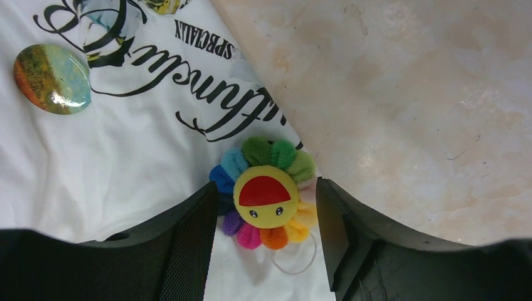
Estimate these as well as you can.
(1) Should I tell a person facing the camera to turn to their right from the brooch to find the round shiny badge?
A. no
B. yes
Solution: B
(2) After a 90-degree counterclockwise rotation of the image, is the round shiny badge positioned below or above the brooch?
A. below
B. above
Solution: A
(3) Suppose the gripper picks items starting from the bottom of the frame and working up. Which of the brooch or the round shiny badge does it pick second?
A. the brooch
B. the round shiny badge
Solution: B
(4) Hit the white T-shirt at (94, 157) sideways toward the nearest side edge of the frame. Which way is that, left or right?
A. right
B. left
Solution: B
